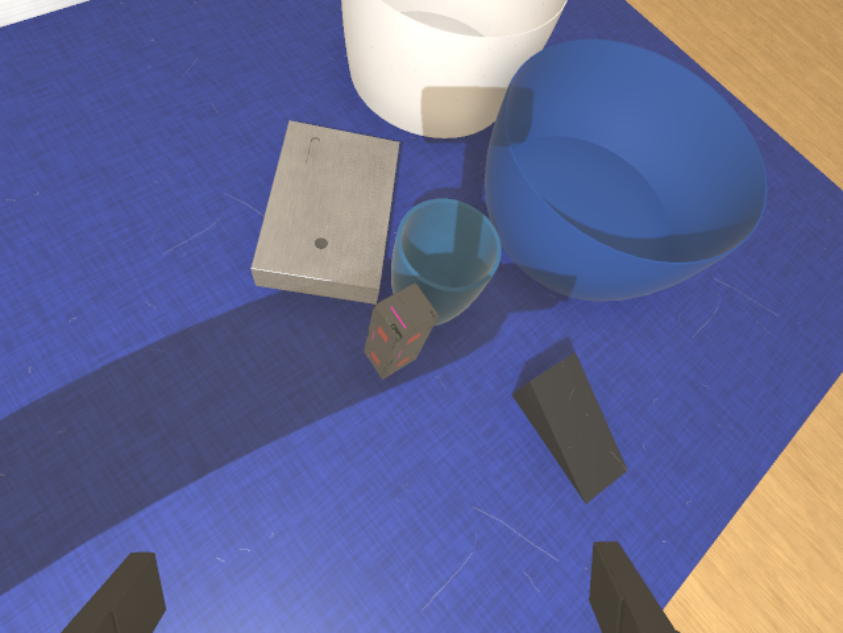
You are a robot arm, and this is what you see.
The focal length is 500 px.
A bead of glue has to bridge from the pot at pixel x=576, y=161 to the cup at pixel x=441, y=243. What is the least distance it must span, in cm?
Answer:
4.0
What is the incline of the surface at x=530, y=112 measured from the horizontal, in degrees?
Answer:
77
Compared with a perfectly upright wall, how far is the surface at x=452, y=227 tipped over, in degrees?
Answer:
2
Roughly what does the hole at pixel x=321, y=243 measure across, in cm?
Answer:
1.2
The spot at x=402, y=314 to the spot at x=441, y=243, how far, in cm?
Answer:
12.8
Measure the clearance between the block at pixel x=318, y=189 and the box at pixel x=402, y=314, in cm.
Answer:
3.4
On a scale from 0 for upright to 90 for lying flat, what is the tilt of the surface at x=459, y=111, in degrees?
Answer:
8
